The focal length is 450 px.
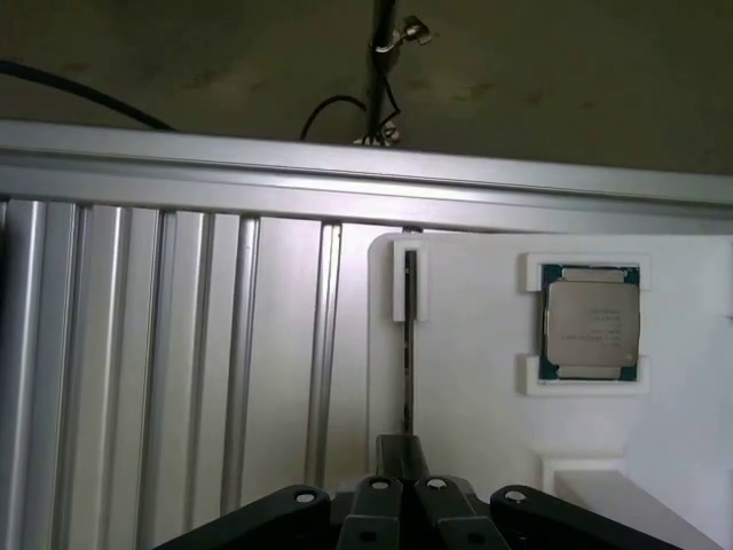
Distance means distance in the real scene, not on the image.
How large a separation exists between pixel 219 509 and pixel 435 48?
115.7 centimetres

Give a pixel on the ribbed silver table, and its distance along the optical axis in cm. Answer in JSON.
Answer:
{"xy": [171, 344], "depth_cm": 21.5}

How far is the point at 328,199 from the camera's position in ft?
0.718

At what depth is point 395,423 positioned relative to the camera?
0.209 metres

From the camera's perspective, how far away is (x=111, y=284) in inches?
8.46

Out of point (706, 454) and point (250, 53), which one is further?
point (250, 53)

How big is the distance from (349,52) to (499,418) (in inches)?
42.81

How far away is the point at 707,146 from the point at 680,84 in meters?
0.170

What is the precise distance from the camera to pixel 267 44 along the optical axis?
1.090 m

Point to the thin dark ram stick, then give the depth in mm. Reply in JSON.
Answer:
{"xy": [410, 344], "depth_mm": 191}

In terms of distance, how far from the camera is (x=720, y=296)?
0.704ft

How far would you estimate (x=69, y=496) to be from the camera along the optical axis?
0.690 feet

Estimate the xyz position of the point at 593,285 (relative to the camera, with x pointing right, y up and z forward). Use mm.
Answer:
(102, -3, 200)

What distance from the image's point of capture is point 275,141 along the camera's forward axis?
0.219 m

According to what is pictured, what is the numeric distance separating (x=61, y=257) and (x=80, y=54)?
1144mm

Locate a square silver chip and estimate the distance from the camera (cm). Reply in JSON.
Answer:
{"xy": [590, 322], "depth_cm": 20.0}

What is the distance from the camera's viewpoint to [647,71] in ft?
3.697

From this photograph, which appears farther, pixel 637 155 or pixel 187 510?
pixel 637 155

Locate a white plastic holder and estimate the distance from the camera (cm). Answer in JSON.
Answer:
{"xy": [481, 401], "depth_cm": 21.1}

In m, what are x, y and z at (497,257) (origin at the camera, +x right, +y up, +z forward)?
(0.063, 0.011, 0.213)
